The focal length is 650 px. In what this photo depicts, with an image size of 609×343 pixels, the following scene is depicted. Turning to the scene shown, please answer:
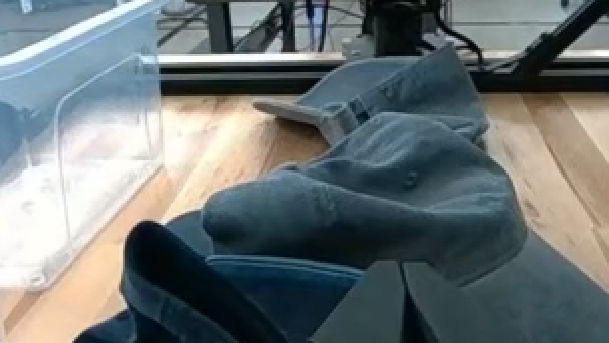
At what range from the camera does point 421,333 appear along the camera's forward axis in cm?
8.4

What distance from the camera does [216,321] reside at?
0.280 m

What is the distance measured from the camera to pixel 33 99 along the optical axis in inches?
15.38

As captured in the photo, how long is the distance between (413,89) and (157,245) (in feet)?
1.403

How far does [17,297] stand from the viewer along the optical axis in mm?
423

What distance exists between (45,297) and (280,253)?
20.2 centimetres

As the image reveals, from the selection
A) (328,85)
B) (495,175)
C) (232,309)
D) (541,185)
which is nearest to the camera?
(232,309)

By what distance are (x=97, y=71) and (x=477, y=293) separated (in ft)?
1.004

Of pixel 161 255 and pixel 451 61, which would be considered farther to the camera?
pixel 451 61

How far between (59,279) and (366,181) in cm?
22.0

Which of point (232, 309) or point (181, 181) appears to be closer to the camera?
point (232, 309)

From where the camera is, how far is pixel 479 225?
1.027ft

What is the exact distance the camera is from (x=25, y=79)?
37.8cm

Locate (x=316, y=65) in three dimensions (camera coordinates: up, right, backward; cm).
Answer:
(13.1, 1.7, -80.8)

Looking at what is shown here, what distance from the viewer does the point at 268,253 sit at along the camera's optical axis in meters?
0.297

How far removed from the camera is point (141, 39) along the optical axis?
1.761 feet

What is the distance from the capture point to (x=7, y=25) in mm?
584

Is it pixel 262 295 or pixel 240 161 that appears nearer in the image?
pixel 262 295

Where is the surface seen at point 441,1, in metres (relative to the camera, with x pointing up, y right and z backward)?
(0.188, 0.152, -0.712)

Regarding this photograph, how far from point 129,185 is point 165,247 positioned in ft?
0.905

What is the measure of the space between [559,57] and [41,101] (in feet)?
1.901

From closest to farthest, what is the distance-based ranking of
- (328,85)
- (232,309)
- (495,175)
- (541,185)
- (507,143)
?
(232,309) → (495,175) → (541,185) → (507,143) → (328,85)

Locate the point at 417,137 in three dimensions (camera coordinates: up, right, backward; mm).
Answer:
(20, 65, -373)
